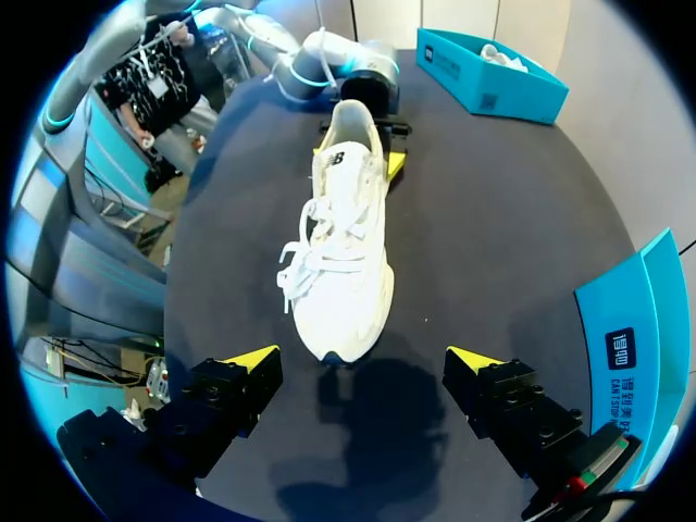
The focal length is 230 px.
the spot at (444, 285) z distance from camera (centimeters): 25.8
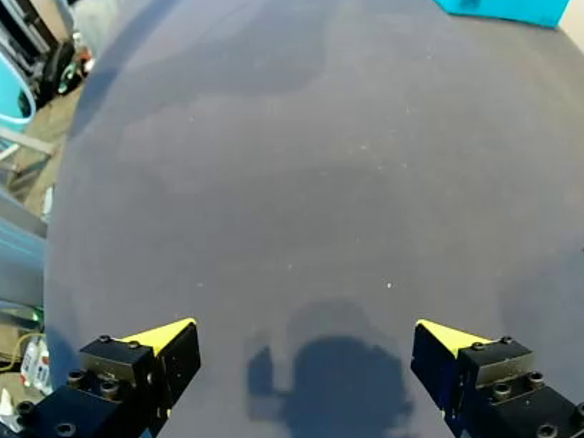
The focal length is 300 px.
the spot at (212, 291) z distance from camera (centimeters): 25.9
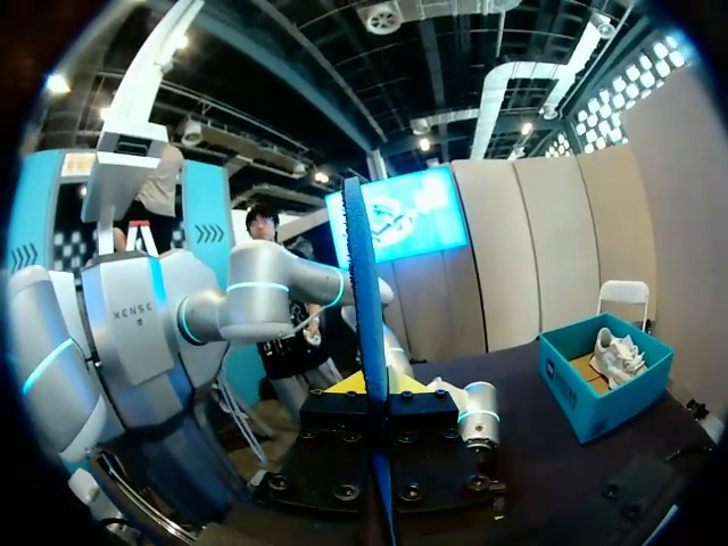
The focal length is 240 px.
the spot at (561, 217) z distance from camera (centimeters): 175.7
